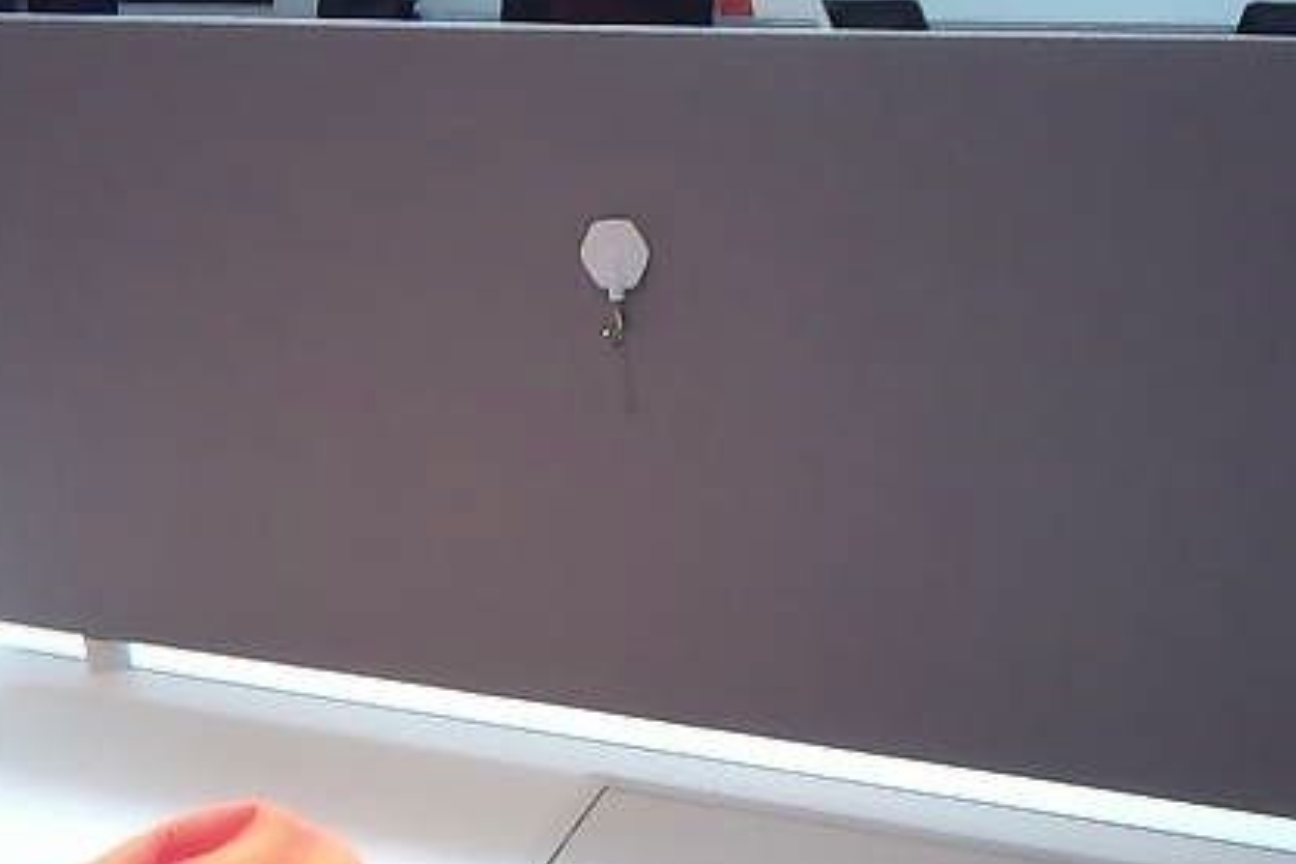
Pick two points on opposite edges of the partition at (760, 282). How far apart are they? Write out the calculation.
Actual size ~ 31.9 cm
Opposite edges: (751, 732), (765, 36)
Size in the image = sqrt((765 - 751)**2 + (732 - 36)**2) = 696 px
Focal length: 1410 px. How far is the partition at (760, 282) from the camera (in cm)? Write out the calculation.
Distance = focal length * actual size / size in the image = 1410 * 31.9 / 696 = 64.6 cm
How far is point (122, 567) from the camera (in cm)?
77.0
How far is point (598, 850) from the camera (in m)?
0.64
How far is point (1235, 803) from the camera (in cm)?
64.1
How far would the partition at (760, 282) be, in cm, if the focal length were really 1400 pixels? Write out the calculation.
Distance = focal length * actual size / size in the image = 1400 * 31.9 / 696 = 64.2 cm
